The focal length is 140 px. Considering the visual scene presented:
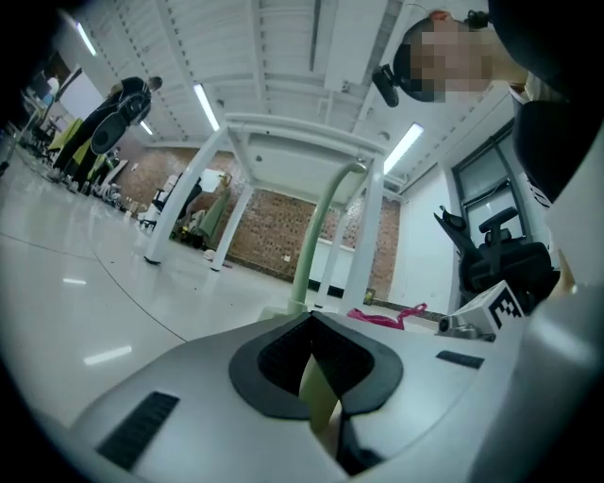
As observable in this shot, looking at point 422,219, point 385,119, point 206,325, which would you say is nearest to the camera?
point 206,325

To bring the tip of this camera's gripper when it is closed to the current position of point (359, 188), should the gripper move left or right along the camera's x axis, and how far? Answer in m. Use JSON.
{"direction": "right", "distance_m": 0.275}

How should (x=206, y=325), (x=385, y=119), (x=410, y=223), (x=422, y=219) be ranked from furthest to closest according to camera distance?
(x=410, y=223) → (x=422, y=219) → (x=385, y=119) → (x=206, y=325)

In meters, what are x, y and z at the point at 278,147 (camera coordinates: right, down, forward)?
(-0.124, -0.421, 0.562)

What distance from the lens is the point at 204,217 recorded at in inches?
80.19

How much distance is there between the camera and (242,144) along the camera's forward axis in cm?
66.3

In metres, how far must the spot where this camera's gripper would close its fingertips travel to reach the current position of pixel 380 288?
2.952

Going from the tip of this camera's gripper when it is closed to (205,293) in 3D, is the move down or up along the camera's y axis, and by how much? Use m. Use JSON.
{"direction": "down", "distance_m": 0.120}

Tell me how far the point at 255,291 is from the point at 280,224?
2053 mm

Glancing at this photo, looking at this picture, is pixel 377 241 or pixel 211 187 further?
pixel 377 241

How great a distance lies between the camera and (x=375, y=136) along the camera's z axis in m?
2.153

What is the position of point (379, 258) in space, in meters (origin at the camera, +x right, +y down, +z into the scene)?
(1.467, 0.320, 2.692)

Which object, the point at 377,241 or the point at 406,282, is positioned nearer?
the point at 406,282

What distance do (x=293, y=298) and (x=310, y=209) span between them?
2.744 m

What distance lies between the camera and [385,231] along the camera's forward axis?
2837mm

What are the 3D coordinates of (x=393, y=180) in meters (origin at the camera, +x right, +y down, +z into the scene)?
(1.890, -1.354, 2.727)

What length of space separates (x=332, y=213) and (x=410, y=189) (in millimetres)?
1949

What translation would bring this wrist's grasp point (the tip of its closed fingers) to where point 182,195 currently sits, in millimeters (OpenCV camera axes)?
(-493, -235, 331)

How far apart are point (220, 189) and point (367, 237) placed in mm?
2889

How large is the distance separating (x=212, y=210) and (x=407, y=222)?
3744 millimetres

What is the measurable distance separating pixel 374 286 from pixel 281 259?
1823 millimetres

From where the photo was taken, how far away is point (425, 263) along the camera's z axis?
1.904m

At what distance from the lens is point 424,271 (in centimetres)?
188.4

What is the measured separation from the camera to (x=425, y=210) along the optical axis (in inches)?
85.48

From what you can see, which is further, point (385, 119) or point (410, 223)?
point (410, 223)

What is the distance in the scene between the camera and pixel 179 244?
158.1cm

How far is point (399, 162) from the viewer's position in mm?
2487
